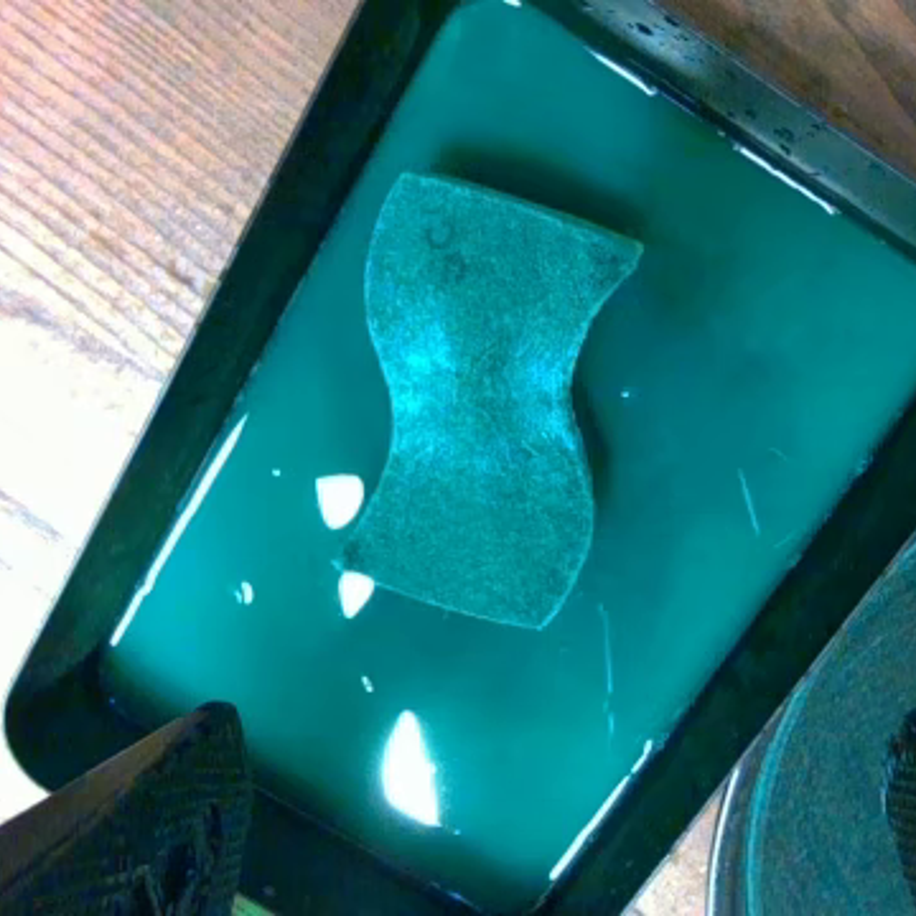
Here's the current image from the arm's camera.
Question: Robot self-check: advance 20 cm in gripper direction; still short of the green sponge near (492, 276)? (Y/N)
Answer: N

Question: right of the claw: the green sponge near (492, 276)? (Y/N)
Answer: N

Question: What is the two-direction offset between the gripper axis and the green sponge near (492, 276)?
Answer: 1.9 cm to the left and 2.1 cm up

